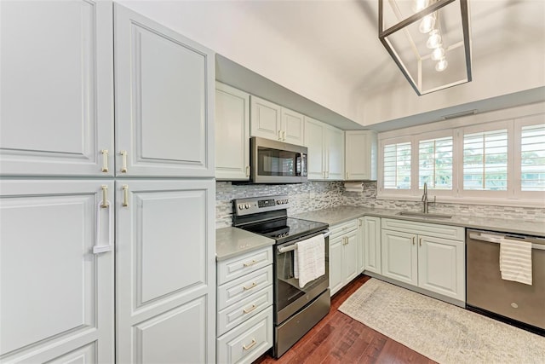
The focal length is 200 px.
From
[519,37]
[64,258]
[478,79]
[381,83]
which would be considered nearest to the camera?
[64,258]

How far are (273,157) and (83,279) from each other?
1.52 m

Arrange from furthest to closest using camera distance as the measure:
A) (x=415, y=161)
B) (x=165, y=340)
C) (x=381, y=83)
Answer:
1. (x=415, y=161)
2. (x=381, y=83)
3. (x=165, y=340)

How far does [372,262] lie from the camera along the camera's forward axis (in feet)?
9.12

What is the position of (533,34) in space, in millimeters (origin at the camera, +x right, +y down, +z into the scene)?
(2128, -1201, 1659)

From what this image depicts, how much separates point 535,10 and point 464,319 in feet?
8.54

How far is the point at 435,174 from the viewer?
2785 millimetres

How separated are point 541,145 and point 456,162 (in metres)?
0.68

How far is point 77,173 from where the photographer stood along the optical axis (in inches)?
31.9

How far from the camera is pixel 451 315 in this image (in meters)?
2.03

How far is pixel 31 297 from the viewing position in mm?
743

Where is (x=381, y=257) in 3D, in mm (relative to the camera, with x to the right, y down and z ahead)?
(1450, 1004, 2697)

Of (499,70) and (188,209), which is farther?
(499,70)

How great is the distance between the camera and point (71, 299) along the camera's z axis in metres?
0.82

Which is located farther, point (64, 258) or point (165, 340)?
point (165, 340)

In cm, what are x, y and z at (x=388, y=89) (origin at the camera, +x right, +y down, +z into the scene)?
(150, -120, 262)

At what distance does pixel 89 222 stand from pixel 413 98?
3179mm

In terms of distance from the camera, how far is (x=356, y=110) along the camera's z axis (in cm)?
274

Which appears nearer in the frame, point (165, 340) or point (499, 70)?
point (165, 340)

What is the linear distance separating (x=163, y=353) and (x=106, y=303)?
1.40 feet

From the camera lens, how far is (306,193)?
115 inches

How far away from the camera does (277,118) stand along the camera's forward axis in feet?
6.82

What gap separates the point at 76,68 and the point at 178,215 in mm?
746
